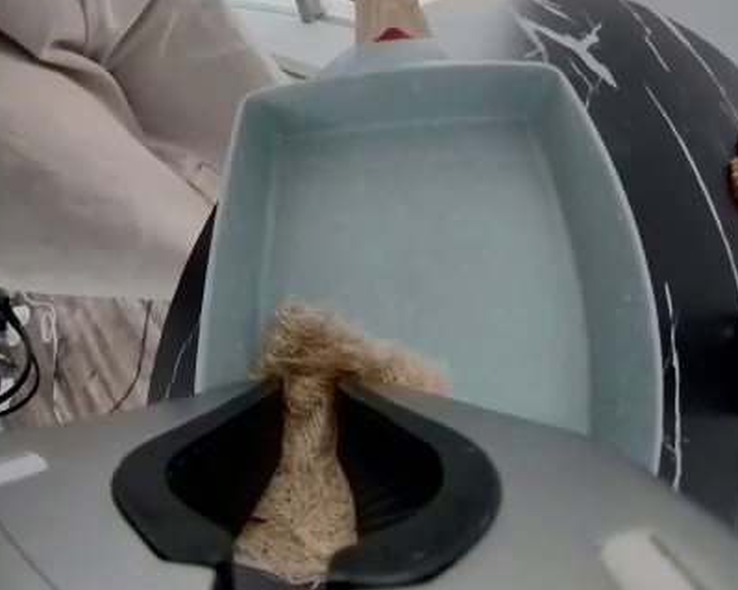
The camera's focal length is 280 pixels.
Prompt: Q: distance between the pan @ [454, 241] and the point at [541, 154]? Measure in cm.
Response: approx. 7.1 centimeters

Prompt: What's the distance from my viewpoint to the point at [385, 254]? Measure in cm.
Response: approx. 12.6 centimeters

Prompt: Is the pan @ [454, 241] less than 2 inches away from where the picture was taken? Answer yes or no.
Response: no

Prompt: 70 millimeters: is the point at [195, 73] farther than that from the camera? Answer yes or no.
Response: yes

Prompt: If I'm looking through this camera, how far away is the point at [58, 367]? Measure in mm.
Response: approx. 957 millimeters

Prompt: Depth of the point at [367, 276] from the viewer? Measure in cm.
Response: approx. 12.5 centimeters

